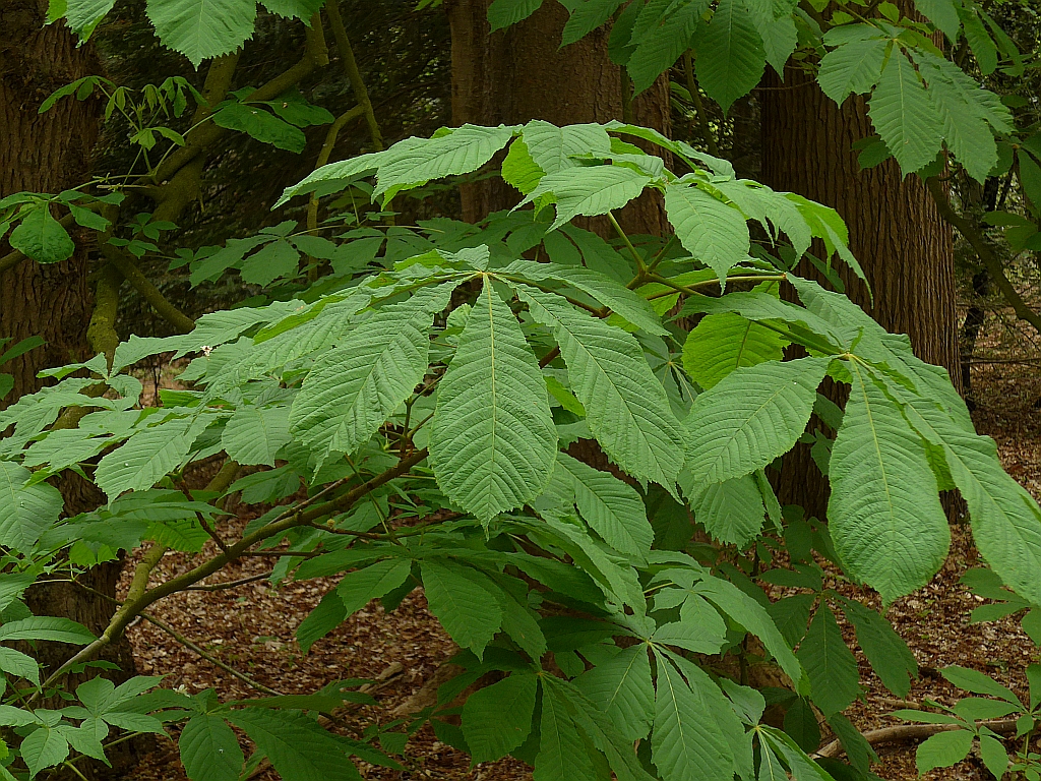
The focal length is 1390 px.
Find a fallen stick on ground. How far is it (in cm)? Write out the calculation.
Pixel: (914, 733)
Endpoints: (814, 754), (1014, 721)
Apparent size = √((1014 - 814)² + (754 - 721)²) = 203 px
Physical size ≈ 46.2 cm
Depth = focal length · physical size / apparent size = 1390 · 46.2 / 203 = 316.3 cm
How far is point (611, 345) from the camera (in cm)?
158.6
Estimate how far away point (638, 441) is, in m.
1.57
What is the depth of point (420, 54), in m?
3.56
